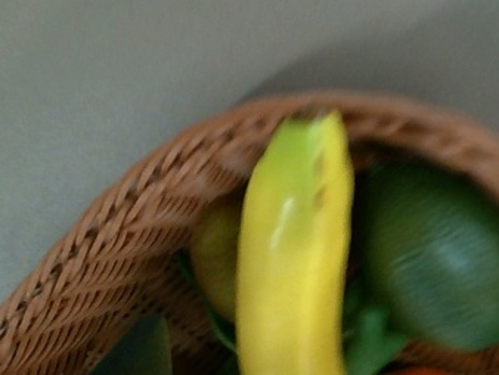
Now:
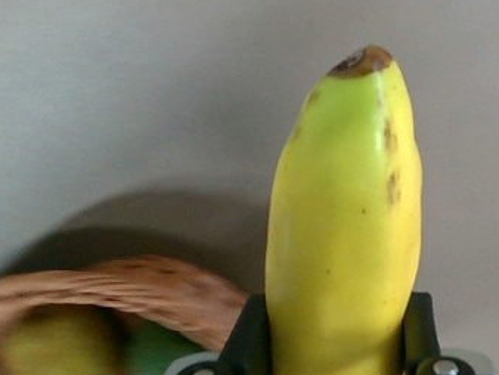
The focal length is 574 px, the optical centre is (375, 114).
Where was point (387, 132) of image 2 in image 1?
moved
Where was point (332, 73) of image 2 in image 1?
moved
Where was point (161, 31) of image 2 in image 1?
out of view
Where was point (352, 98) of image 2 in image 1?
moved
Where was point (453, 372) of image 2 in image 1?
on the gripper
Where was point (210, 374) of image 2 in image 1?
on the gripper
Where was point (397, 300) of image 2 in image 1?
moved
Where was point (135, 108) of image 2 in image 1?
out of view
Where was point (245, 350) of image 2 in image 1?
on the gripper
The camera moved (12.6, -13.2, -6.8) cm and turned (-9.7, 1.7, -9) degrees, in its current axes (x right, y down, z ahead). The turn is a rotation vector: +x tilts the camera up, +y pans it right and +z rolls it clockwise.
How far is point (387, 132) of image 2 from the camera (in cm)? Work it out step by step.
Match in image 1: it moved, so can't triangulate
Estimated depth ≈ 12.6 cm
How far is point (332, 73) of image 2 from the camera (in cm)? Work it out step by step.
Match in image 1: it moved, so can't triangulate
Estimated depth ≈ 13.3 cm
